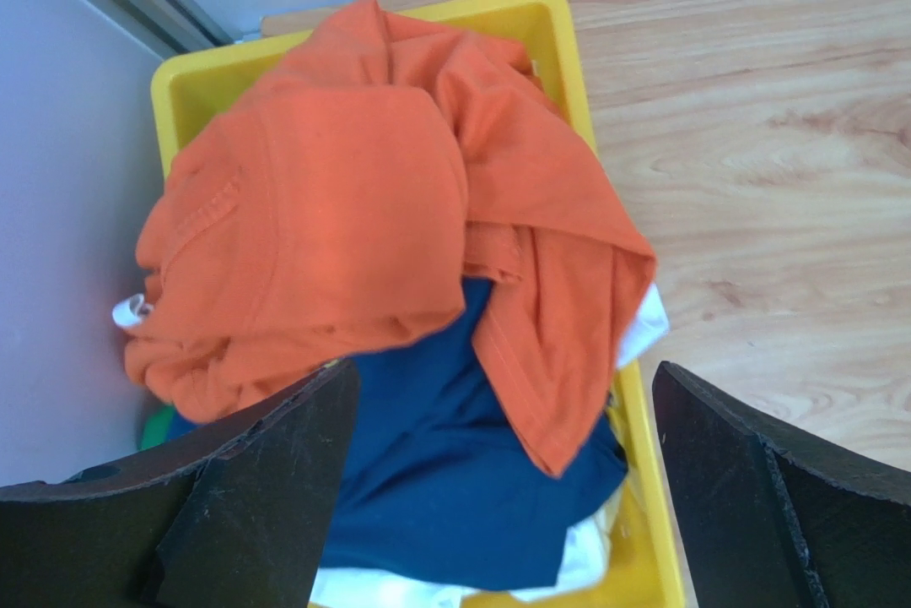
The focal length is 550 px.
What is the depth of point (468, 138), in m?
0.267
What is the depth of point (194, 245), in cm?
23.5
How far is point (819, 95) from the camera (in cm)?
36.8
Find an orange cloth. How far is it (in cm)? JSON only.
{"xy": [390, 174], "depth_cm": 23.0}
